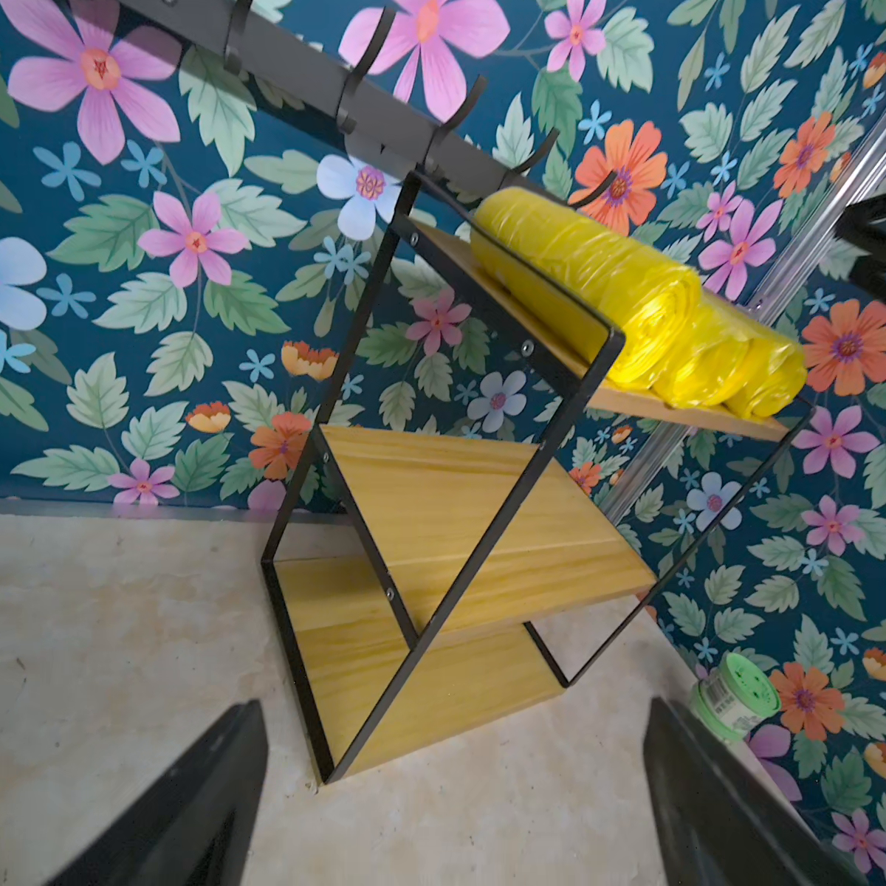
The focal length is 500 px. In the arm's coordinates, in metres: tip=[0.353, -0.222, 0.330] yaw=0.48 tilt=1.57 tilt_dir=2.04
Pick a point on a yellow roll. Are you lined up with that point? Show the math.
Yellow roll: at (619, 275)
Going straight down, the gripper lands: below the image
Gap right in the image ≈ 0.041 m
Gap up in the image ≈ 0.172 m
Image right, in the arm's axes = (cos(yaw), sin(yaw)) = (cos(0.48), sin(0.48)) = (0.887, 0.462)
Image up, in the arm's axes = (-sin(yaw), cos(yaw)) = (-0.462, 0.887)
Move = gap right · image right + gap up · image up = 0.041 · (0.887, 0.462) + 0.172 · (-0.462, 0.887) = (-0.043, 0.172) m
Target = tip + move = (0.353, -0.222) + (-0.043, 0.172) = (0.310, -0.050) m
Length of the move = √((-0.043)² + 0.172²) = 0.177 m
Lined up (within 0.02 m)? 0.177 ≥ 0.02, so no
